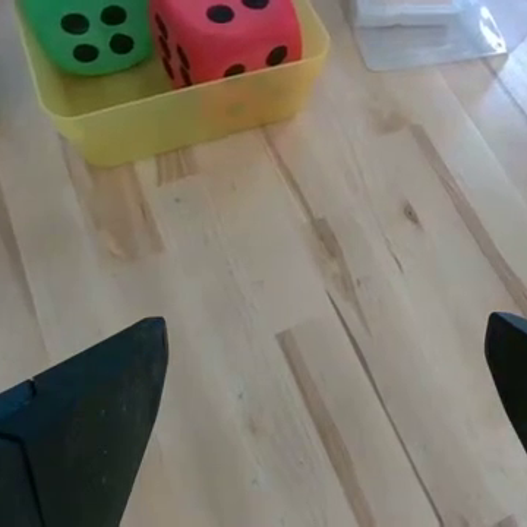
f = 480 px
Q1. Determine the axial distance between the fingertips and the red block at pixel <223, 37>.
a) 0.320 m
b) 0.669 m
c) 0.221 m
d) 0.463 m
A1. c

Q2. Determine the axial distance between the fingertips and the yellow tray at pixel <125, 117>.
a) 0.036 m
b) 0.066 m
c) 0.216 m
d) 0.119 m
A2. c

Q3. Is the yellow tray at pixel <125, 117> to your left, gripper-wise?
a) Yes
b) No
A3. a

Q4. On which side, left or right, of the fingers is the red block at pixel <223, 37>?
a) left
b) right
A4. a

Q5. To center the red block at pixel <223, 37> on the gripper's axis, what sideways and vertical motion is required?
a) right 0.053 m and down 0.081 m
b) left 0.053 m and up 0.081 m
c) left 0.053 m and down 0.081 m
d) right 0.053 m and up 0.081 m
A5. b

